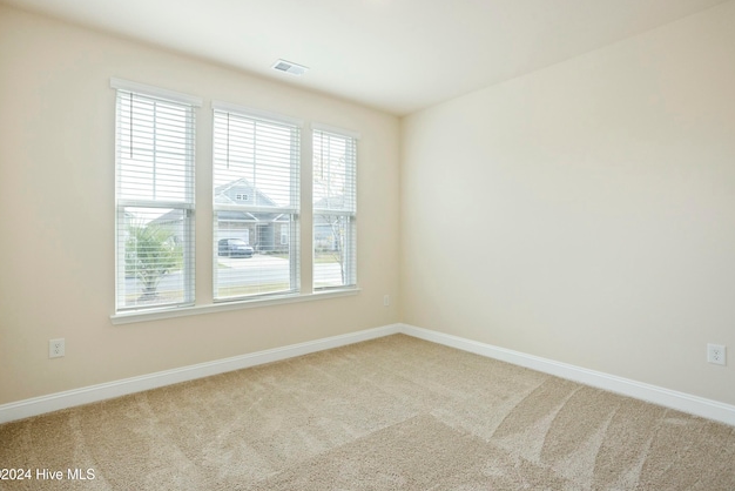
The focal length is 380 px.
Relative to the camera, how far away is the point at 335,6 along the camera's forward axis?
2439 mm

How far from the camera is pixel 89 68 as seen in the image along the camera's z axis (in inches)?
106

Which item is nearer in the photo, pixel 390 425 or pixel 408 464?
pixel 408 464

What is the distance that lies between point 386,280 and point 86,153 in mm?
3132

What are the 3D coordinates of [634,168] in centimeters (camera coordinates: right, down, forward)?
(199, -57, 282)

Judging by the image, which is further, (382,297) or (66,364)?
(382,297)

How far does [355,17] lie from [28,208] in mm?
2518

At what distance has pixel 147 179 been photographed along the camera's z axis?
292 cm

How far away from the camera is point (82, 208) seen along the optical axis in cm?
266

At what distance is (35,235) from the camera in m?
2.50

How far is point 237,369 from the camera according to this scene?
3.34 meters

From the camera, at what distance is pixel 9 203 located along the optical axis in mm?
2416

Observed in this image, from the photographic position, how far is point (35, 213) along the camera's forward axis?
2501mm

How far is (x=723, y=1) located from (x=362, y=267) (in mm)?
3509

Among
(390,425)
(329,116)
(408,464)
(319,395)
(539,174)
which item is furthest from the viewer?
(329,116)

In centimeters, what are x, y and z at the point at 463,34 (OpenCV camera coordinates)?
(70, -154, 277)

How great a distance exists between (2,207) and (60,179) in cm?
36

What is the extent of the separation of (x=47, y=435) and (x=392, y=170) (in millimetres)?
3834

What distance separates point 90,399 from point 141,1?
2705 millimetres

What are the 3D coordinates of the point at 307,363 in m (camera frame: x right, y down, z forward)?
(-0.57, 1.10, 3.52)

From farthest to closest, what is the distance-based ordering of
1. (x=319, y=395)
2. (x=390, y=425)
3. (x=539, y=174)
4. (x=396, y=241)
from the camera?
1. (x=396, y=241)
2. (x=539, y=174)
3. (x=319, y=395)
4. (x=390, y=425)

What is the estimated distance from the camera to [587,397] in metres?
2.78

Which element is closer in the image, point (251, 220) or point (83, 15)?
point (83, 15)
